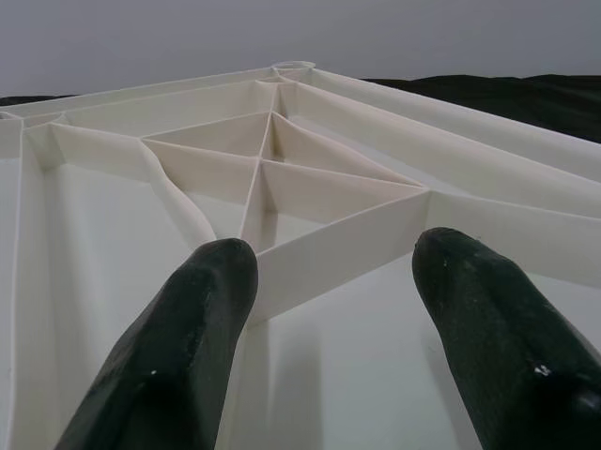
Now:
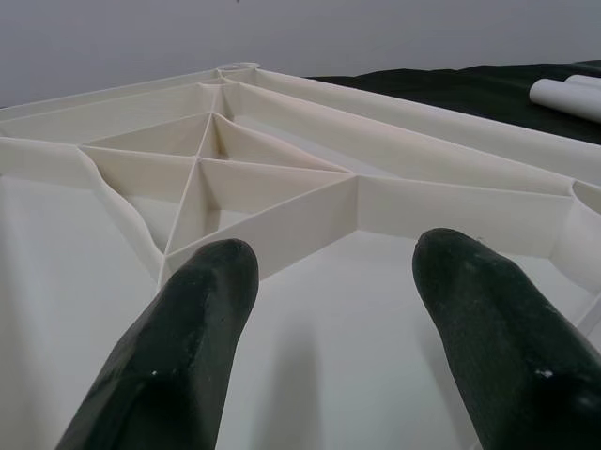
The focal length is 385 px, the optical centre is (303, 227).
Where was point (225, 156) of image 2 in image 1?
[282, 158]
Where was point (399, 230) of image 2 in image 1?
hidden
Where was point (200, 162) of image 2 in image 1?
[262, 164]
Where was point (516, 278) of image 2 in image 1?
on the gripper
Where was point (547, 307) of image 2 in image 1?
on the gripper
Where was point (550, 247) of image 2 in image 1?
out of view
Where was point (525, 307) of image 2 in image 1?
on the gripper
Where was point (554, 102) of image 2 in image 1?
out of view
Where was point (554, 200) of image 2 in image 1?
out of view
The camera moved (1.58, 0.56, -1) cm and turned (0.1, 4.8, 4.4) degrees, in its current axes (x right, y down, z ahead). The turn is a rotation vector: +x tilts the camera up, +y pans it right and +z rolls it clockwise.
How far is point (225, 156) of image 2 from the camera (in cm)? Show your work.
Match in image 1: (282, 158)
Lens distortion: small
With the camera's turn undone = (282, 158) rotated by (-0.1, -4.8, -4.4) degrees = (244, 161)
Parallax in x = 244 - 225 = 19 px
Pixels from centre = 244 - 303 = -59 px
Depth = (focal length · move right - pixels from centre · move ahead) / parallax = (385 · 1.58 - (-59) · (-1)) / 19 = (608.3 - 59) / 19 = 549.3 / 19 = 28.9 cm
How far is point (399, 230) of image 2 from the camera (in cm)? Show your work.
Match in image 1: hidden, so can't triangulate
Depth ≈ 19.5 cm
